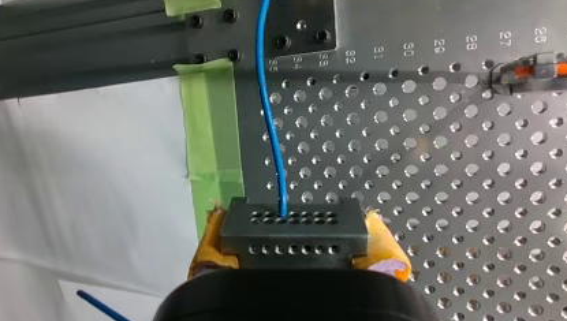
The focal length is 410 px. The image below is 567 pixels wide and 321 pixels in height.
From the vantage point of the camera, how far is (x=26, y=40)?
410mm

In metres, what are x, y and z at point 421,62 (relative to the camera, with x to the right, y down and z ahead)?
(0.095, -0.068, 0.285)

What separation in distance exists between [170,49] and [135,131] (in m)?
0.080

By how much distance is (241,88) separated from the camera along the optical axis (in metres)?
0.331

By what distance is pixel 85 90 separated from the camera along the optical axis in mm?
387

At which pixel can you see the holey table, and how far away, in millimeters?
(439,165), 292 millimeters

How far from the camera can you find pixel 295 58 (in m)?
0.312

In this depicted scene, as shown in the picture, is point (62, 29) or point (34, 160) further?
point (34, 160)

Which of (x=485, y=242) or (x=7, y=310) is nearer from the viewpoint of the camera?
(x=485, y=242)

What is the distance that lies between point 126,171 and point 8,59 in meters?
0.176

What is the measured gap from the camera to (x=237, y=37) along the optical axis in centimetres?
32.6

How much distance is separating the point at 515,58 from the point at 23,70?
43.6 cm

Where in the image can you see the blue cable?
(269, 112)

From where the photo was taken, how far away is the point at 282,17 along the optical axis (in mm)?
308

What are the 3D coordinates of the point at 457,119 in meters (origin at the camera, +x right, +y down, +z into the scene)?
(0.119, -0.028, 0.282)

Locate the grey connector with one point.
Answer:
[294,227]

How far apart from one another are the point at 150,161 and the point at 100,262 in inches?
5.23

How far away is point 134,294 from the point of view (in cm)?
40.6

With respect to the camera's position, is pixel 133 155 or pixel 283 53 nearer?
pixel 283 53

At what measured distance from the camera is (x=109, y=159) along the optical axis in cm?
39.1
